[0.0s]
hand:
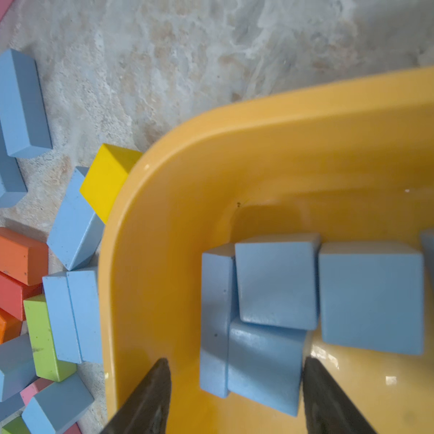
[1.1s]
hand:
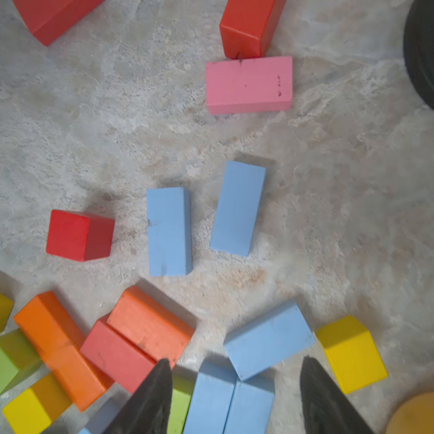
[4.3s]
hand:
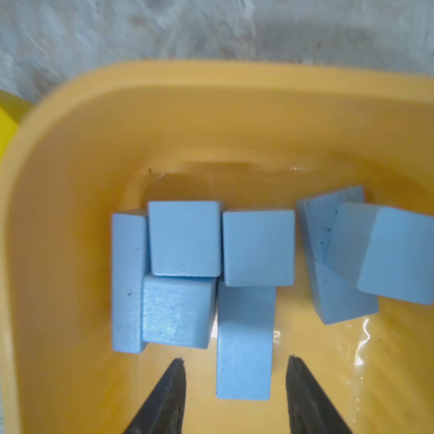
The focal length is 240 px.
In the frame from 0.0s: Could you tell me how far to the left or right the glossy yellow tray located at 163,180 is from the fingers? Left 0.022m.
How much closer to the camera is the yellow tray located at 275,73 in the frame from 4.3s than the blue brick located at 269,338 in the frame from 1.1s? 0.112m.
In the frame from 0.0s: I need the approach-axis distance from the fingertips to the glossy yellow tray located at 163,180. Approx. 0.006m.
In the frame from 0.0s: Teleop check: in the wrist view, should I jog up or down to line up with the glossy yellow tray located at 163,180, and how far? Up 0.068m.
